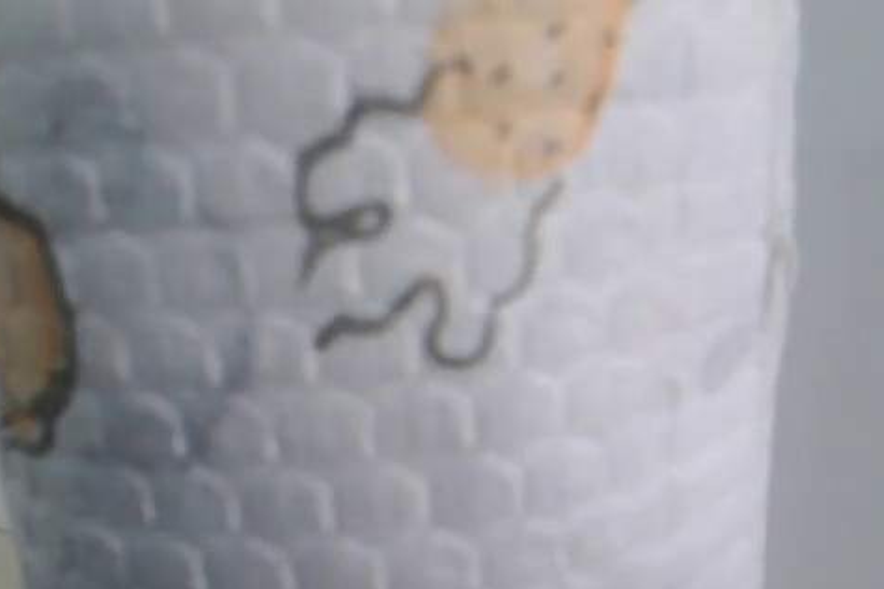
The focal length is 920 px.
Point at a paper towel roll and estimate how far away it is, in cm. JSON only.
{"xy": [375, 306], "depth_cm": 6.0}
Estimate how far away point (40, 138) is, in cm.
5.9
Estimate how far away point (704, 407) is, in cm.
6.9
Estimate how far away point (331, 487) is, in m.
0.063
